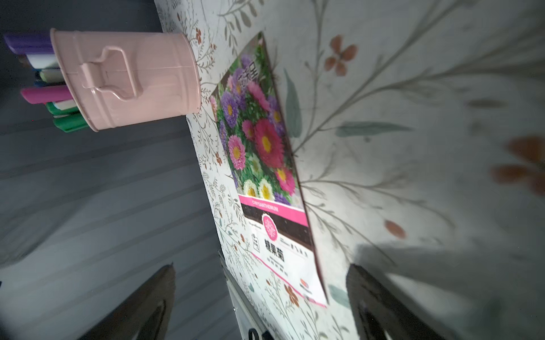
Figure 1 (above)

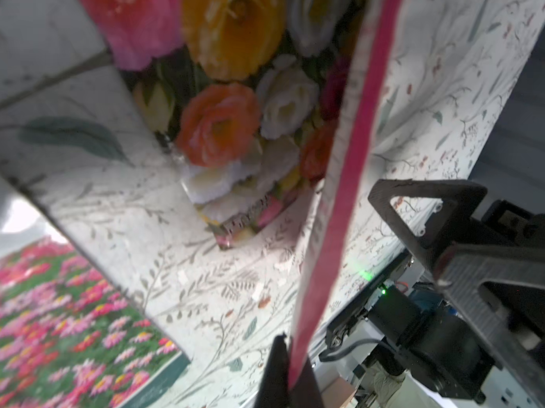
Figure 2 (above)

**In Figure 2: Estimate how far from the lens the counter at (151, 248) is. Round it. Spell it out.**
eleven centimetres

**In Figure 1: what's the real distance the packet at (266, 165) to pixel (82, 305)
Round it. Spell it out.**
forty-four centimetres

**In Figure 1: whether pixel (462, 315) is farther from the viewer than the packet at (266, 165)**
no

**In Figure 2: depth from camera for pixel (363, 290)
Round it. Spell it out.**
thirty-eight centimetres

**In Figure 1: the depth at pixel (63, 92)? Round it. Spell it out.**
seventeen centimetres

